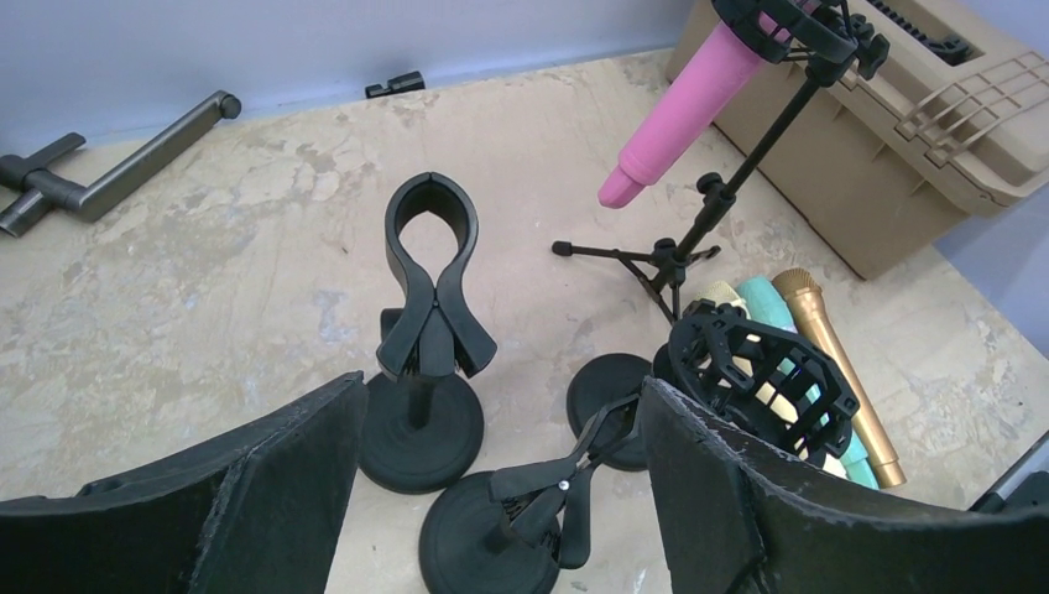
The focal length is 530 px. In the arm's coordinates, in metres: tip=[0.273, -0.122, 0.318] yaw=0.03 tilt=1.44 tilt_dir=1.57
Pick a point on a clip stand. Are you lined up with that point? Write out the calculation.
Clip stand: at (424, 421)
Where the gripper would land, going straight down: (446, 556)
Gap right in the image ≈ -0.026 m
Gap up in the image ≈ 0.099 m
Image right, in the arm's axes = (cos(yaw), sin(yaw)) = (cos(0.03), sin(0.03)) = (1.000, 0.030)
Image up, in the arm's axes = (-sin(yaw), cos(yaw)) = (-0.030, 1.000)
Move = gap right × image right + gap up × image up = -0.026 × (1.000, 0.030) + 0.099 × (-0.030, 1.000) = (-0.029, 0.098) m
Target = tip + move = (0.273, -0.122) + (-0.029, 0.098) = (0.244, -0.024) m
Length of the move = √((-0.029)² + 0.098²) = 0.102 m
Lined up (within 0.02 m)? 0.102 ≥ 0.02, so no
